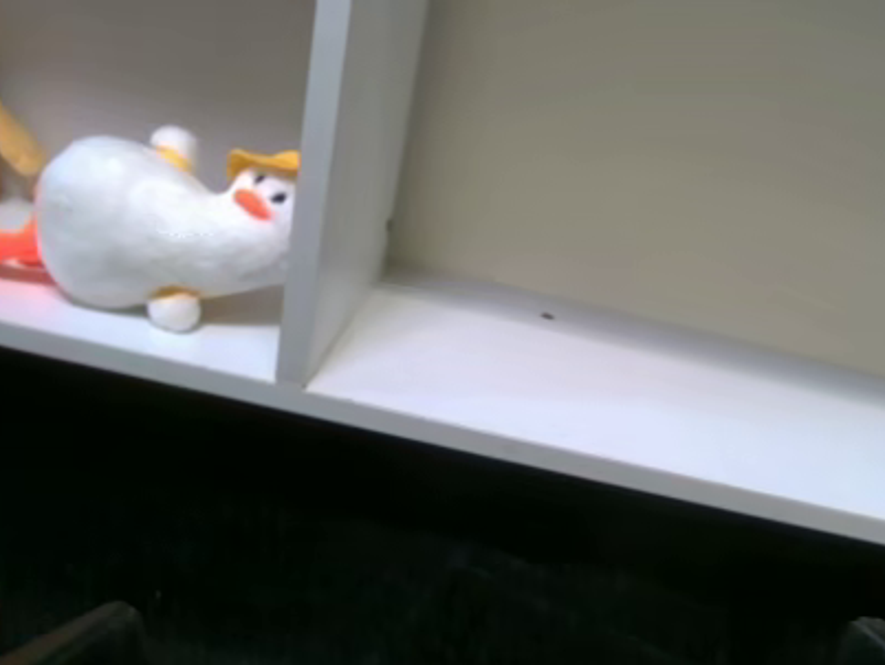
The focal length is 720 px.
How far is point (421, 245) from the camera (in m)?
0.473
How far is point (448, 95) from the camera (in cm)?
43.0
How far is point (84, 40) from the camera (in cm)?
41.4
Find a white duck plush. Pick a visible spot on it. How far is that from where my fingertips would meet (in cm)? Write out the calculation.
Where the fingertips would meet: pixel (493, 625), depth ≈ 9.9 cm
White duck plush: pixel (146, 241), depth ≈ 31.0 cm
Ahead = object depth − fingertip depth = 31.0 − 9.9 = 21.1 cm
Right of the fingertips ≈ -14.9 cm
Down from the fingertips ≈ -10.1 cm
Straight-line distance = √(ahead² + right² + down²) = √(21.1² + (-14.9)² + (-10.1)²) = 27.7 cm
